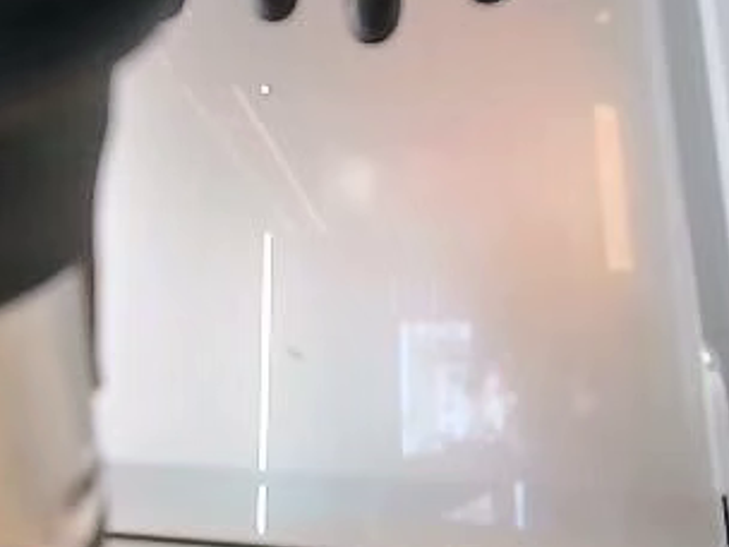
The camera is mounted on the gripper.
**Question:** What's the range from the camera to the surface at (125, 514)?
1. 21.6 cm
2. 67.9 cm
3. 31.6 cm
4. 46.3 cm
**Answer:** 4

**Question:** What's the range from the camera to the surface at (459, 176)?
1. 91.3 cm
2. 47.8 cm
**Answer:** 2

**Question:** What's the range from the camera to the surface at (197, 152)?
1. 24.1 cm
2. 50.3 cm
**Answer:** 2

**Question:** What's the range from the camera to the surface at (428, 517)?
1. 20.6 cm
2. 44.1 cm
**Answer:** 2

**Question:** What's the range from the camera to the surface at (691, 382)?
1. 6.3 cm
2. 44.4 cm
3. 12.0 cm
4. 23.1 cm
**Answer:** 2

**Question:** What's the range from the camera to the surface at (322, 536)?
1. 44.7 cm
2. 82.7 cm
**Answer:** 1

